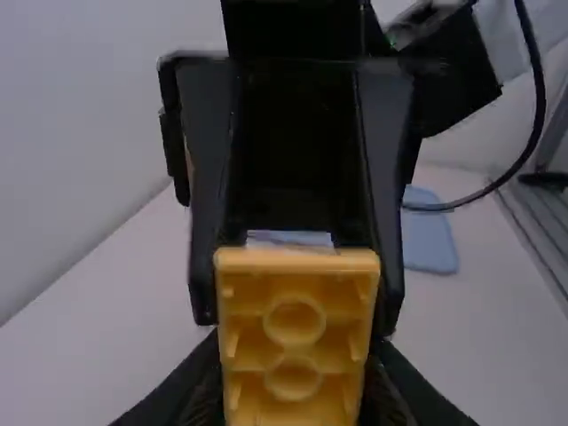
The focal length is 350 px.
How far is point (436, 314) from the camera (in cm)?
45.7
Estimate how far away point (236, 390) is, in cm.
7.2
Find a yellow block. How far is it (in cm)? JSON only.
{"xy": [295, 351], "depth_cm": 7.0}
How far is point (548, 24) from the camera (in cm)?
18.9
